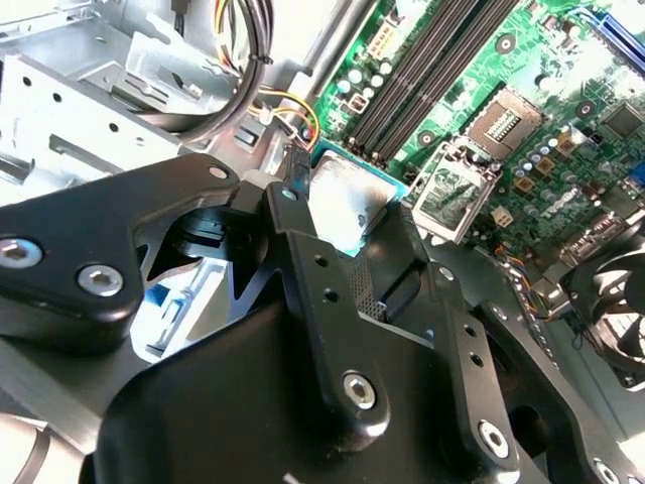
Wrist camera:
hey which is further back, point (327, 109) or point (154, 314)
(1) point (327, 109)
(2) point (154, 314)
1
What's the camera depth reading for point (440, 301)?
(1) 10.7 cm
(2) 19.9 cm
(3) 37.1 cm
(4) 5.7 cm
1
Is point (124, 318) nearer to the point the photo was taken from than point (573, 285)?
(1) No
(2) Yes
2
